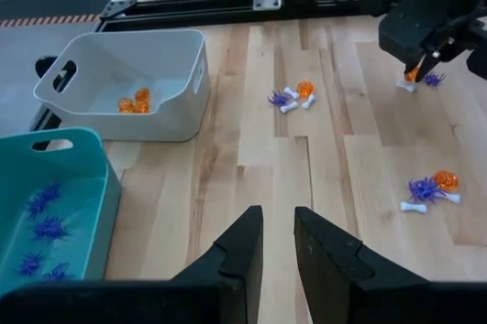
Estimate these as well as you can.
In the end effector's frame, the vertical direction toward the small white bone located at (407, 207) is down.
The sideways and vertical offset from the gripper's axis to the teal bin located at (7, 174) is 0.286 metres to the left and 0.065 metres down.
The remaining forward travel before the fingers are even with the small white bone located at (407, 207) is 0.177 metres.
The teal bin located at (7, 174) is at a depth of 0.331 metres.
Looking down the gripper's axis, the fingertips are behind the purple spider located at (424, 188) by 0.192 metres.
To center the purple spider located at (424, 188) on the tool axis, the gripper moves 0.172 metres to the right and 0.072 metres down.
